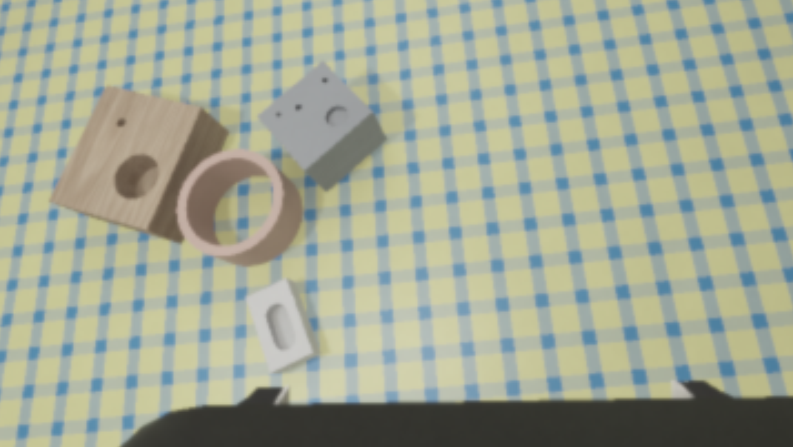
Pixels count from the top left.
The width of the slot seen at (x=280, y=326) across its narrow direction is 19 mm.
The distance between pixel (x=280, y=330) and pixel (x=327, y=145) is 157 mm.
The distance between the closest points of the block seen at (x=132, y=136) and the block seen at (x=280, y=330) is 91 mm.
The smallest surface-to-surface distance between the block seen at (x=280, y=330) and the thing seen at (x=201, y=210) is 27 mm.
